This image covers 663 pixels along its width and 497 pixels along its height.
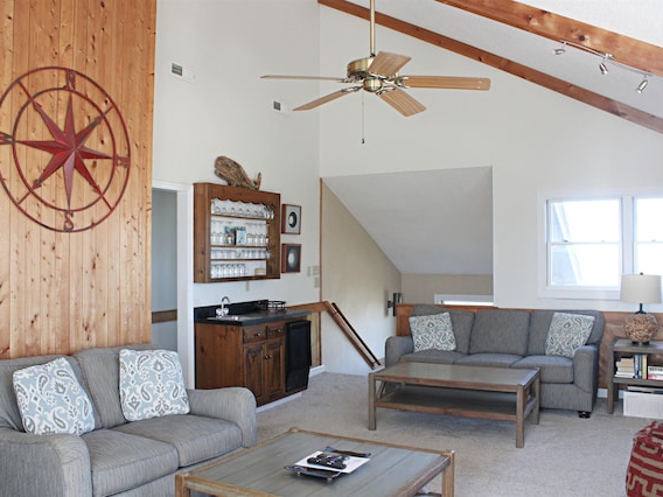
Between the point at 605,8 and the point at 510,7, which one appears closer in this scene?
the point at 605,8

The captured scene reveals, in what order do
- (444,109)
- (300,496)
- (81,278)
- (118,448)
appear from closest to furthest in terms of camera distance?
(300,496), (118,448), (81,278), (444,109)

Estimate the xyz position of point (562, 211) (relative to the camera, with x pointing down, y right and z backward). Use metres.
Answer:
(-0.40, 2.52, -7.10)

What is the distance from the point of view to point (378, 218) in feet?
29.9

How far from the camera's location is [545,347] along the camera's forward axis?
6544mm

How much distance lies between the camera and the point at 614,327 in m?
6.67

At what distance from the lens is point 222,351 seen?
5.93 metres

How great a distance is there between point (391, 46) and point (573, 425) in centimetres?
468

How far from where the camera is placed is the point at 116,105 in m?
4.60

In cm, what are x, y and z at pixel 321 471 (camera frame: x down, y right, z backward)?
(108, -5, -312)

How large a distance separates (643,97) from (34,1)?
4906 millimetres

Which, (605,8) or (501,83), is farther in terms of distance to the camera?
(501,83)

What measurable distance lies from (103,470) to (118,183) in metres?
2.15

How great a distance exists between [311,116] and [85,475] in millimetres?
5834

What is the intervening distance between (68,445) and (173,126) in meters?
3.49

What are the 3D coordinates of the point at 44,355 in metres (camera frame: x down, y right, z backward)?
(0.67, -1.80, -4.02)

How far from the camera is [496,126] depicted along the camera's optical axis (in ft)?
24.0

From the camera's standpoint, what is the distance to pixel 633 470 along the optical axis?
12.1 feet

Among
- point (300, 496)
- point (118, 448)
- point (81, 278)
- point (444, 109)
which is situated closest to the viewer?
point (300, 496)

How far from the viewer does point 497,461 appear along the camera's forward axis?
184 inches

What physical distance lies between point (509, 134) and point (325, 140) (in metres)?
2.32

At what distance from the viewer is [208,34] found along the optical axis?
636cm
